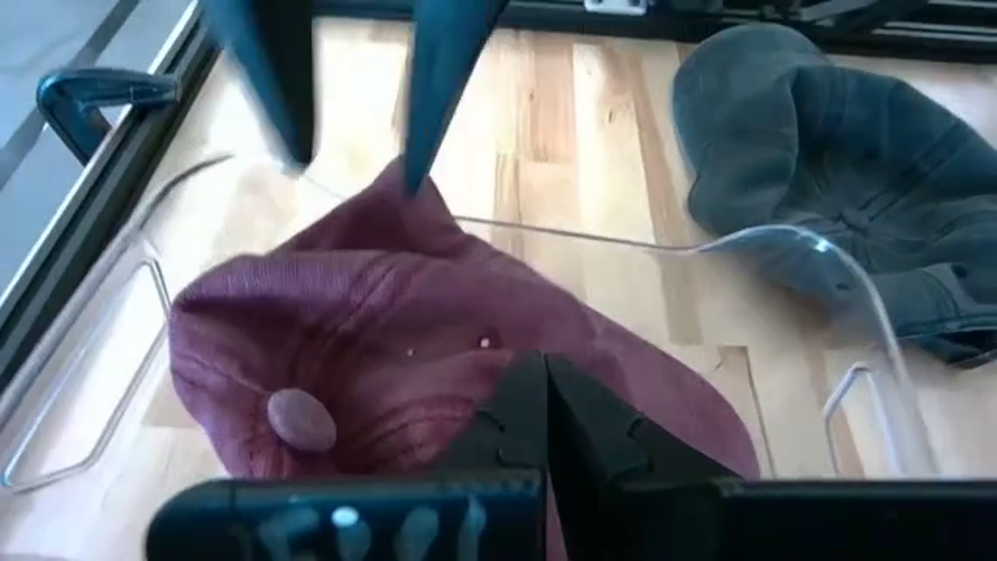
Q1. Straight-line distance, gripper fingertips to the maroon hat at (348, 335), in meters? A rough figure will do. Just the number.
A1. 0.05

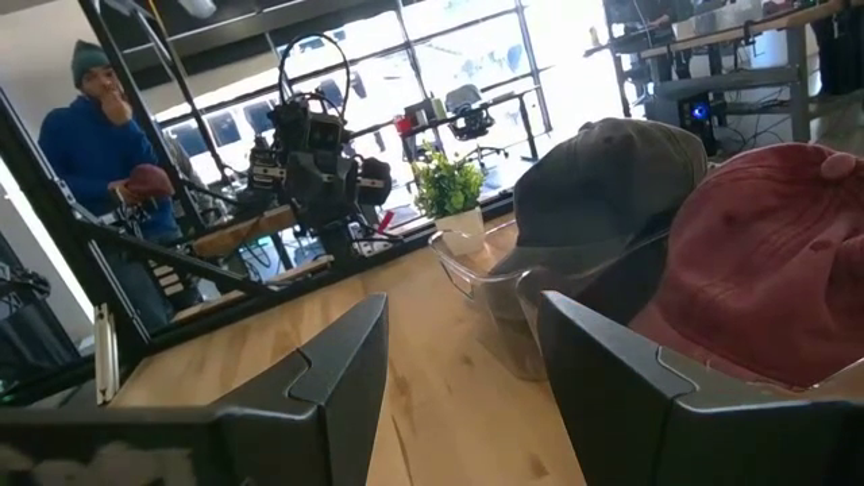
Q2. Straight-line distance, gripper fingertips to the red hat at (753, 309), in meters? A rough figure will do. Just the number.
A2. 0.22

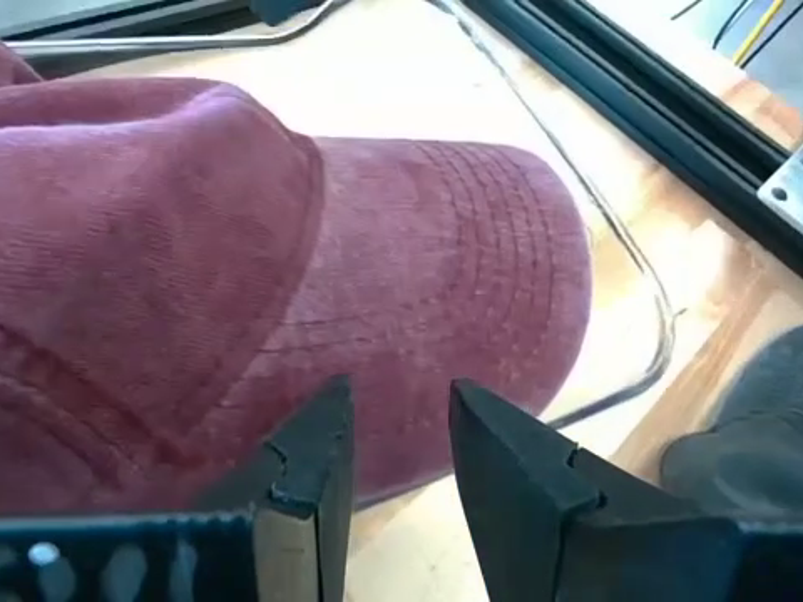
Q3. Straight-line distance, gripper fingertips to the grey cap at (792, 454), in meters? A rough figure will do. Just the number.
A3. 0.20

